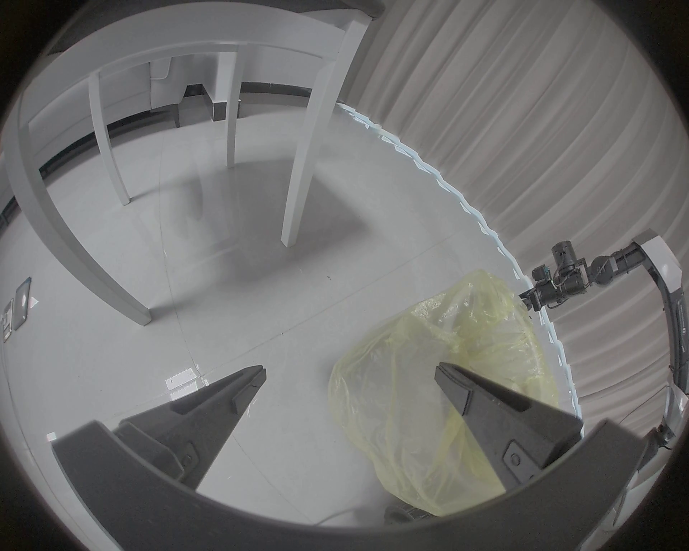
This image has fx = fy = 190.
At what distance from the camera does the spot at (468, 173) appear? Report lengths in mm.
It's 991 mm away.
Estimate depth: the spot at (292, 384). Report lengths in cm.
Depth: 28.2 cm.
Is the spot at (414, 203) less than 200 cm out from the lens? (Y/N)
Y
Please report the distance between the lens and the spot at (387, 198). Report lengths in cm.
It's 69.4 cm away.
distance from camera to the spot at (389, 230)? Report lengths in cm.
The depth is 58.8 cm.
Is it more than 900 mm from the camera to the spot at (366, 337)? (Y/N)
N
